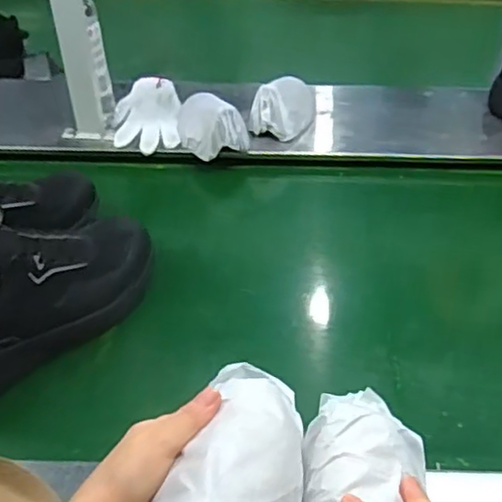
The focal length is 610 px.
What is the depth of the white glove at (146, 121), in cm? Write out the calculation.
Edges: (146, 77), (146, 156)
Real size ≈ 13.4 cm
Size in pixels = 156 − 77 = 79 px
Depth = focal length × real size / size in pixels = 610 × 13.4 / 79 = 103.5 cm
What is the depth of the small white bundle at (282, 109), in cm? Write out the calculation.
Edges: (250, 109), (316, 109)
Real size ≈ 10.6 cm
Size in pixels = 316 − 250 = 66 px
Depth = focal length × real size / size in pixels = 610 × 10.6 / 66 = 98.0 cm
